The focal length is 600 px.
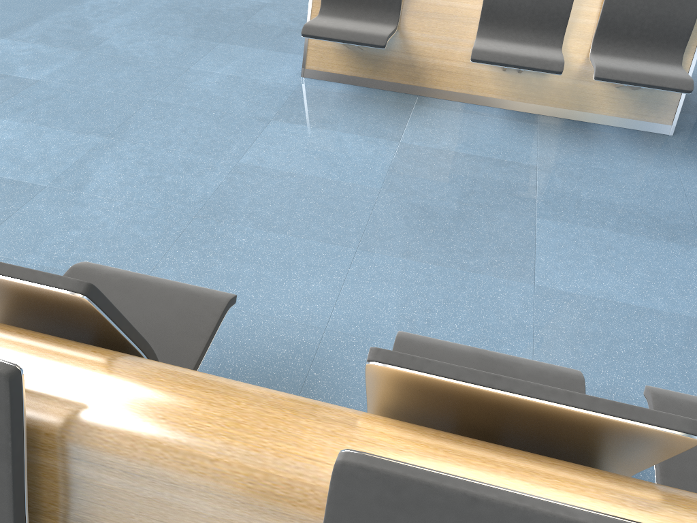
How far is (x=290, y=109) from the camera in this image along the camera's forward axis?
352 centimetres

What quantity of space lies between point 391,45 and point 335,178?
123 cm

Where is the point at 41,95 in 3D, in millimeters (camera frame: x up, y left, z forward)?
(958, 1772, 3487)

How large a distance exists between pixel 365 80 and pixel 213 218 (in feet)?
5.40

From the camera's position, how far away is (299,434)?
92 cm

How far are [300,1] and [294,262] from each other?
136 inches

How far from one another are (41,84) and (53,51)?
529mm

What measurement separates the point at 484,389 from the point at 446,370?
0.06 m

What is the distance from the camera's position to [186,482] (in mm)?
921

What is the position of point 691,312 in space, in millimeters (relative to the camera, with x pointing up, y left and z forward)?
(-201, -1343, 2360)

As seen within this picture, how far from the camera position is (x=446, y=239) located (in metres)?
2.64

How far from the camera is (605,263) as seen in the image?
101 inches

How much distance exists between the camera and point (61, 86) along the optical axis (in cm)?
359

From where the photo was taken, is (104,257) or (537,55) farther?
(537,55)

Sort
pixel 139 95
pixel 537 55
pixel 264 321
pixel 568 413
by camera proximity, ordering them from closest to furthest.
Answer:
pixel 568 413 < pixel 264 321 < pixel 537 55 < pixel 139 95

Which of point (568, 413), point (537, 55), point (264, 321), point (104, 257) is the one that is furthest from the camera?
point (537, 55)

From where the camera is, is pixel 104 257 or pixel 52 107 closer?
pixel 104 257

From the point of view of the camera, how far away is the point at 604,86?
353cm

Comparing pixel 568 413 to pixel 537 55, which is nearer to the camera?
pixel 568 413

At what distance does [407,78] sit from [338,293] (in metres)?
1.95

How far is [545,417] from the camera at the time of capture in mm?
925

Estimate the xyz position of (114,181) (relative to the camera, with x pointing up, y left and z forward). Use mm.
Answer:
(377, 1105, 2846)

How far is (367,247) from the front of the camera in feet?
8.41
